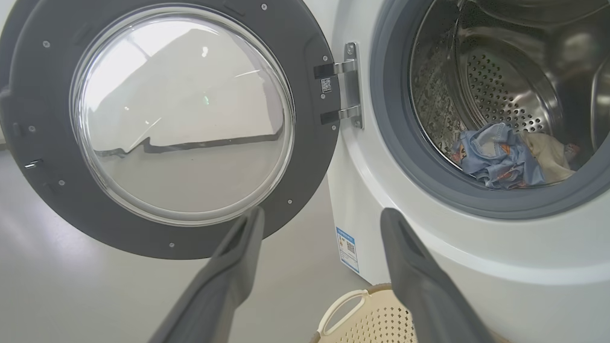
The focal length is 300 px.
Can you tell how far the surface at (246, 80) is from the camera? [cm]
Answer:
About 43.8 cm
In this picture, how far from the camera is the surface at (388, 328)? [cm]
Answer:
About 54.5 cm
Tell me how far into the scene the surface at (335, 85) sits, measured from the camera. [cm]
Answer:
About 50.0 cm
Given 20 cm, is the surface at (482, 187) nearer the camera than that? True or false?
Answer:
False
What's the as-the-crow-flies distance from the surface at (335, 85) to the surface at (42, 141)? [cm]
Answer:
About 41.8 cm
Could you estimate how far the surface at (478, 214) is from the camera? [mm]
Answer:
About 402 mm
